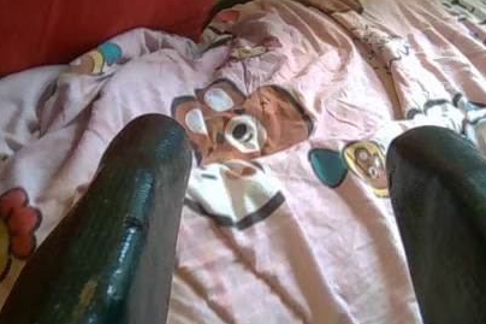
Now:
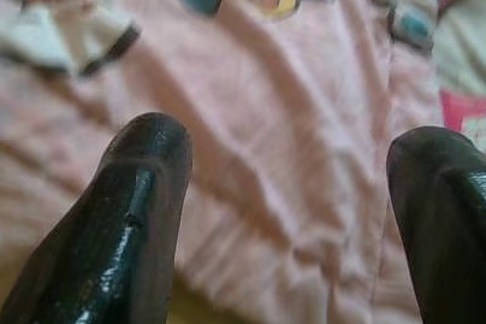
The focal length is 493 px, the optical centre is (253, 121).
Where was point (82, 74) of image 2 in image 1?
[239, 226]
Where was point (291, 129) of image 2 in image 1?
[389, 297]
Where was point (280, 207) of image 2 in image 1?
out of view
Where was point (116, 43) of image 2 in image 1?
[266, 206]
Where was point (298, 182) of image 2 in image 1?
out of view
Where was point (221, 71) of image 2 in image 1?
[339, 237]
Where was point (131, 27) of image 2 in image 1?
[278, 194]
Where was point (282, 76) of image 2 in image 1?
[386, 250]
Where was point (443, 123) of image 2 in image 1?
out of view
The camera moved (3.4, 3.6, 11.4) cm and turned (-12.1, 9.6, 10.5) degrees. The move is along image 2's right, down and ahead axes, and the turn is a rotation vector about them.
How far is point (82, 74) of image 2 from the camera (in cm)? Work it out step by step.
Same point in image 1: (239, 226)
Lens distortion: small
Without the rotation = (239, 226) rotated by (12.1, -9.6, -10.5) degrees = (167, 130)
Disparity in x = 167 − 82 = 85 px
Pixels from centre = 167 − 253 = -86 px
Depth = (focal length × move right − pixels from centre × move ahead) ÷ disparity = (493 × 3.4 − (-86) × 11.4) ÷ 85 = (1676.2 − (-980.4)) ÷ 85 = 2656.6 ÷ 85 = 31.3 cm
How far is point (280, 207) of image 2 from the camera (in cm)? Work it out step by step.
Same point in image 1: out of view, so can't triangulate
Depth by eye ≈ 30.9 cm
